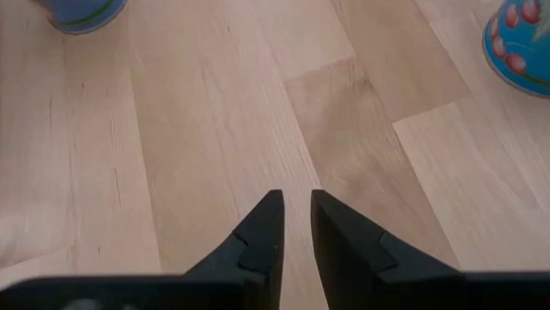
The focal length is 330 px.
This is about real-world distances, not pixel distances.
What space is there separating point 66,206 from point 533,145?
257 millimetres

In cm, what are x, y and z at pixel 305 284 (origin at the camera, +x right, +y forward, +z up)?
(1.5, 15.9, -6.2)

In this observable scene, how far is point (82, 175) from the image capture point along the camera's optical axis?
0.643 feet

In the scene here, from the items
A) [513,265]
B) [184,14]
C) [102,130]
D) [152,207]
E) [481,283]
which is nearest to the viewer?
[481,283]

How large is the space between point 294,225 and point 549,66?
0.145 m

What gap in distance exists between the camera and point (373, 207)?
16.6 cm

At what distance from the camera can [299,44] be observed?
0.677 ft

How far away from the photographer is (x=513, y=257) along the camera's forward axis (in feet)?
0.492

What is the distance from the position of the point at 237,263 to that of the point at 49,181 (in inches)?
7.51

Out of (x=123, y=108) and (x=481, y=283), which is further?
(x=123, y=108)

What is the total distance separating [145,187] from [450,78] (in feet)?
0.603

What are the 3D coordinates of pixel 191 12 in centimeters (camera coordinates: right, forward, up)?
(-5.8, 22.8, 10.0)

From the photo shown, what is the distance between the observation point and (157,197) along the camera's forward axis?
185 millimetres

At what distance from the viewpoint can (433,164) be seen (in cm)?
16.9

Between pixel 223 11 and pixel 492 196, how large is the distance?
0.642ft

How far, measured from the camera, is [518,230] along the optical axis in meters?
0.153

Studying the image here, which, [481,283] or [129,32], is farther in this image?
[129,32]

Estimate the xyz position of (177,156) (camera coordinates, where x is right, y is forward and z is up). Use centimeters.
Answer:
(-5.7, 19.2, -0.1)

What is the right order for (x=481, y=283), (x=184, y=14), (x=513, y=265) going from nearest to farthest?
1. (x=481, y=283)
2. (x=513, y=265)
3. (x=184, y=14)

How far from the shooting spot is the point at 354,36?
0.202 m

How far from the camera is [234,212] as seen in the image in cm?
17.5

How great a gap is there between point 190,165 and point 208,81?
0.056 metres

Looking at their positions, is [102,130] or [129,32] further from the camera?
[129,32]
